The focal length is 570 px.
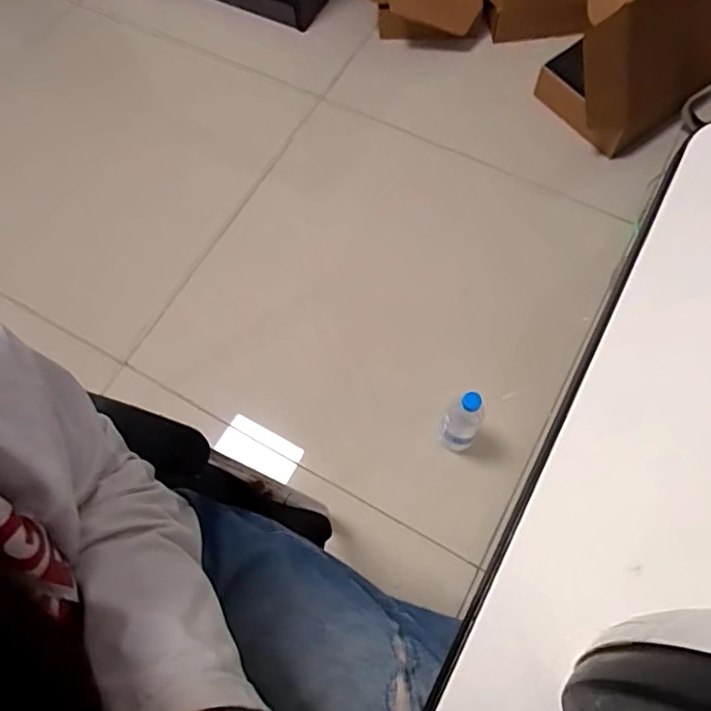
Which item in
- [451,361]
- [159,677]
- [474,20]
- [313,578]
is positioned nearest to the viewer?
[159,677]

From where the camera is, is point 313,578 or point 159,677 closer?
point 159,677

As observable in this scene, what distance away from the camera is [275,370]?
5.892 ft

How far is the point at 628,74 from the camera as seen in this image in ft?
3.756

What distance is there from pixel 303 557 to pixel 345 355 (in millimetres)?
1296

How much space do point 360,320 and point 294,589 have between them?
4.334 ft

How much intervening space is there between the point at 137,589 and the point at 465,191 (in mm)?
1315

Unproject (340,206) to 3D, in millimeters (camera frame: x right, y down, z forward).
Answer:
(-39, -403, 1534)

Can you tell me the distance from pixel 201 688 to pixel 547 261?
1.394 m

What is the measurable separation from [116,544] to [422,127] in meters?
1.268

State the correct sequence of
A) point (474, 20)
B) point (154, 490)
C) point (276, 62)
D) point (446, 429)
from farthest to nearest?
point (276, 62) > point (474, 20) > point (446, 429) > point (154, 490)

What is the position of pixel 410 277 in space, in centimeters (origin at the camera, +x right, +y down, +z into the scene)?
(15.8, -22.5, 162.6)

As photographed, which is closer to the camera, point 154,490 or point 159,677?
point 159,677

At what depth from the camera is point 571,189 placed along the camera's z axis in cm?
133.4

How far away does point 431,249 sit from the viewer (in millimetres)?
1558

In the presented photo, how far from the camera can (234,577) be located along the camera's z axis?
0.442m

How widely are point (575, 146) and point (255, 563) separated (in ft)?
3.864

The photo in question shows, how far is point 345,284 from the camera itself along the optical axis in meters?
1.681

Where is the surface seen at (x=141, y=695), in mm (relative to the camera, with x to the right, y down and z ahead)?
(-103, 163, 272)

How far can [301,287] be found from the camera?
5.650ft

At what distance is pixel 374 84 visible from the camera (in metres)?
1.396

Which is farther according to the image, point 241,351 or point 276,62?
point 241,351

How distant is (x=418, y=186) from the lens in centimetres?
146.8
